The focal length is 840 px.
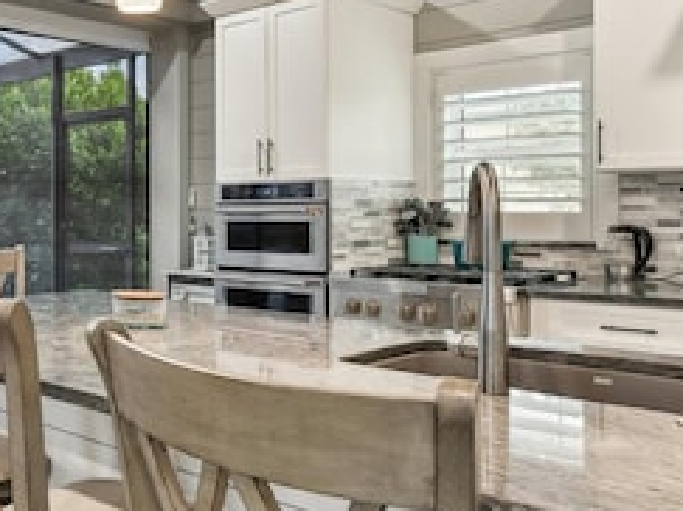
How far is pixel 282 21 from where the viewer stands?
4348mm

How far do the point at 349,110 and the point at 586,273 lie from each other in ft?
4.47

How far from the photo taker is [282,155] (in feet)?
14.5

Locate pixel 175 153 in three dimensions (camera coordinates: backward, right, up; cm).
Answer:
(-553, -113, 69)

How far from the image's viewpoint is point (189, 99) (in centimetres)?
559

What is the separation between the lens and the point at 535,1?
4298 mm

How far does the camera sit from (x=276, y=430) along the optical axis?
0.72m

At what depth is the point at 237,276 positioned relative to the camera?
4627mm

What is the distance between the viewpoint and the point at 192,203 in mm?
5565

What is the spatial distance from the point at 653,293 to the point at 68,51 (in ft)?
12.7

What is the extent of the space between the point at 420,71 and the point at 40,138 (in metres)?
2.49

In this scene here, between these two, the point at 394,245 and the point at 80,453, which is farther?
the point at 394,245

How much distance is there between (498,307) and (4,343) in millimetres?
892

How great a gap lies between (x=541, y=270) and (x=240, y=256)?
1.55 m

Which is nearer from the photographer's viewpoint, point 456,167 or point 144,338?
point 144,338

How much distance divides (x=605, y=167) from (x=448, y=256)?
3.61 ft

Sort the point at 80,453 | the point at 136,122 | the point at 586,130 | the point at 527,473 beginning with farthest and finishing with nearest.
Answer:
1. the point at 136,122
2. the point at 586,130
3. the point at 80,453
4. the point at 527,473

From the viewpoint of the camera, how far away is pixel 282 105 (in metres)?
4.39

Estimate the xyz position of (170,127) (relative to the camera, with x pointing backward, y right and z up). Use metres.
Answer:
(-5.56, -1.18, 0.87)

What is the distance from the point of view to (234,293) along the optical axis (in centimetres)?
468

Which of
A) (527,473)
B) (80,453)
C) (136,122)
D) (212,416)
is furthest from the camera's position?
(136,122)

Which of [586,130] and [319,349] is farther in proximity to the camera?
[586,130]

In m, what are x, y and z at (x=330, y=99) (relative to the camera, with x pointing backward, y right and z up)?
(-4.18, -0.08, 0.78)
